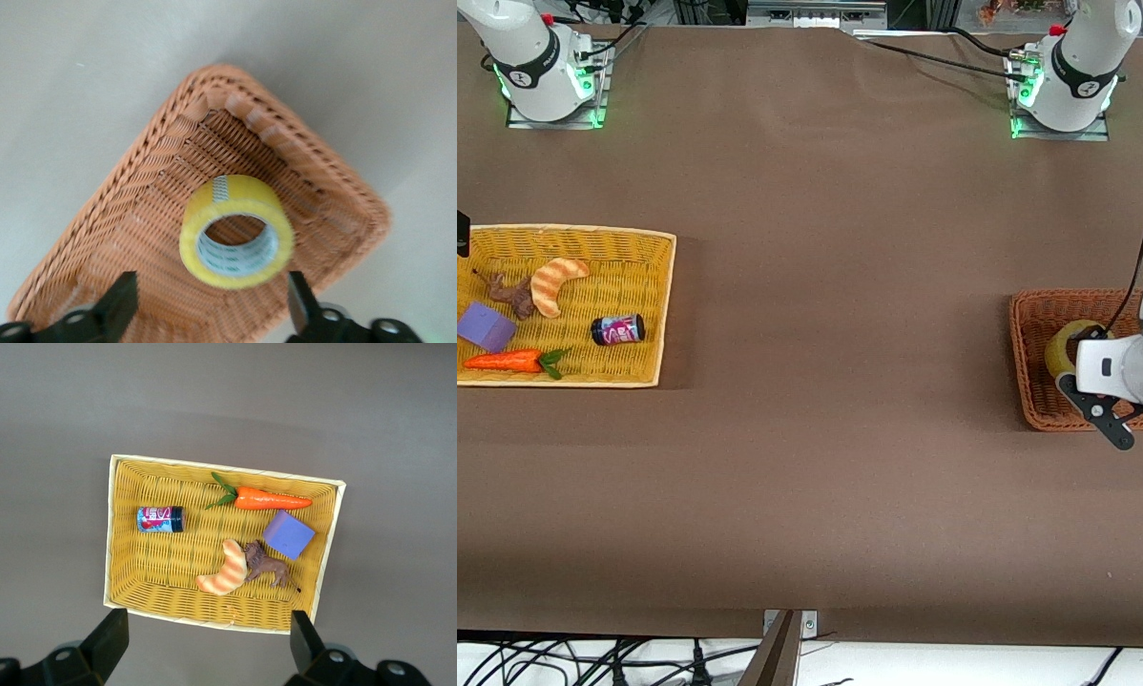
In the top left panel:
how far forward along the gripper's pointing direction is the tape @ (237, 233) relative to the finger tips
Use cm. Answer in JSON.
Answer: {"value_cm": 16.3}
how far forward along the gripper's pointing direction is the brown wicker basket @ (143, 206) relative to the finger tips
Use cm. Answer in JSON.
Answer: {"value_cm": 13.7}
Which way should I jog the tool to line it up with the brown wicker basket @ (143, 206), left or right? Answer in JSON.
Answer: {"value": "left"}
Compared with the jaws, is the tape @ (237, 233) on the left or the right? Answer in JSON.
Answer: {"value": "right"}
